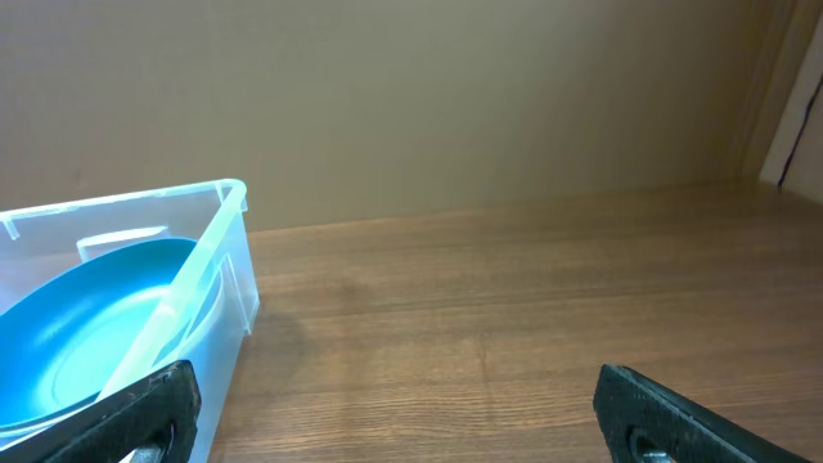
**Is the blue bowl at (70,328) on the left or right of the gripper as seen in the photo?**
left

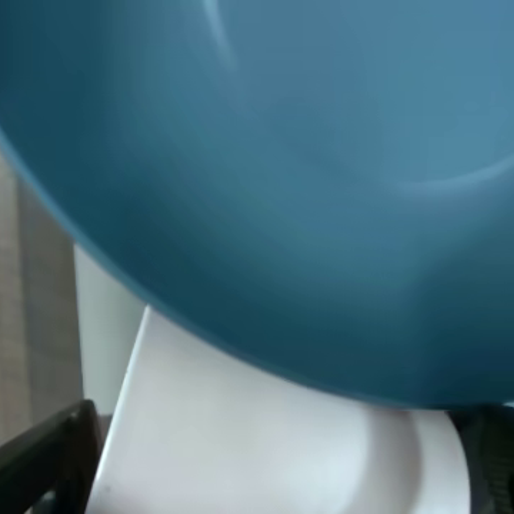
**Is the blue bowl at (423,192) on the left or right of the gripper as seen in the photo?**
right

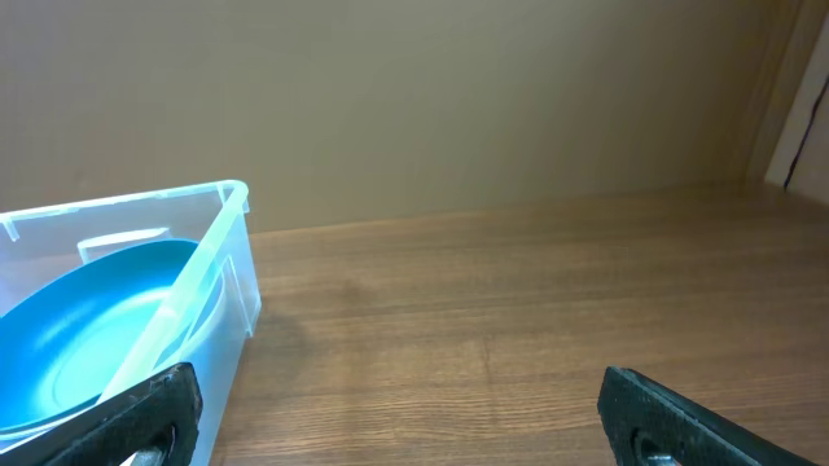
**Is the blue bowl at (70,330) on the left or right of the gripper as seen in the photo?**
left

